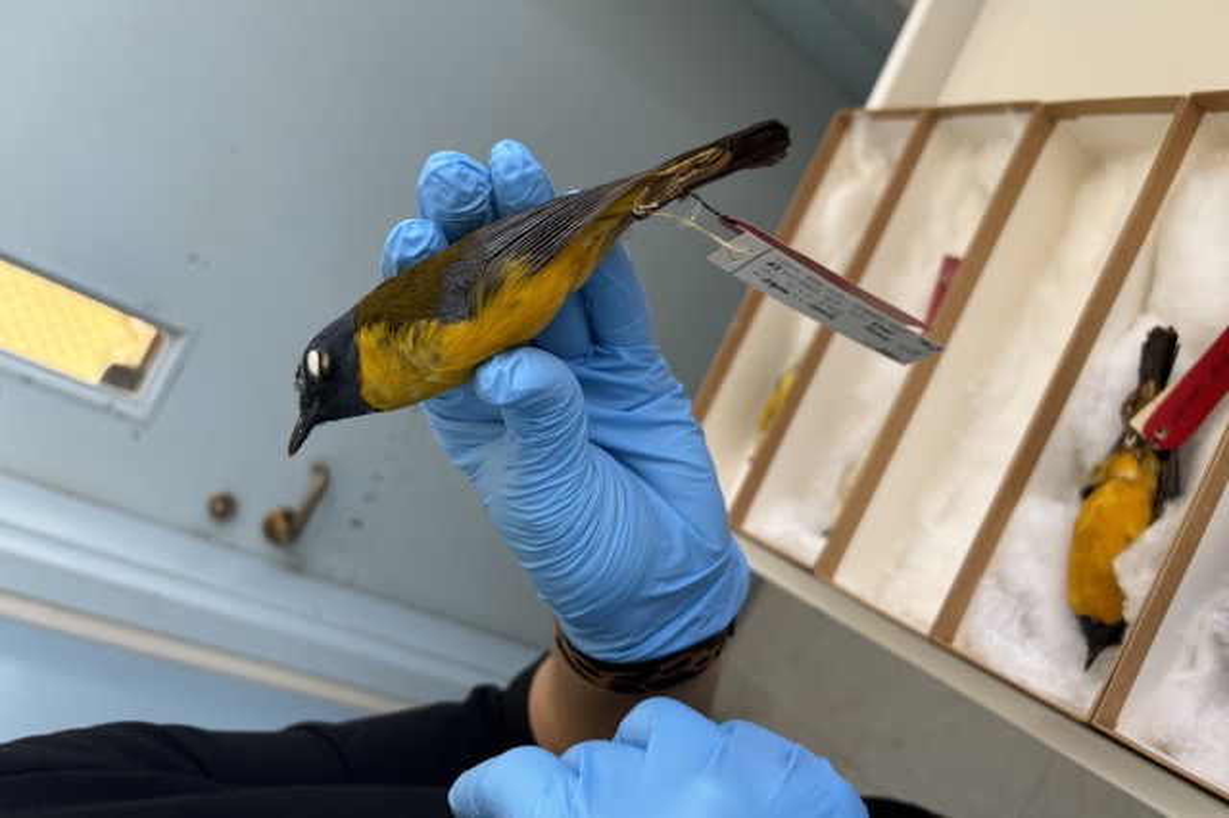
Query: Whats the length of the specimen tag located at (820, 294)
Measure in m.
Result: 0.072 meters
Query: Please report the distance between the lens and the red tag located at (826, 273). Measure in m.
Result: 0.403 meters
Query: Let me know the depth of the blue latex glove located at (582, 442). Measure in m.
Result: 0.447 meters
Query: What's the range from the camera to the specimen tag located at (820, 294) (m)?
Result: 0.415 meters
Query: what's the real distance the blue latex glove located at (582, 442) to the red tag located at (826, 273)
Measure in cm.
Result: 9.6 centimeters
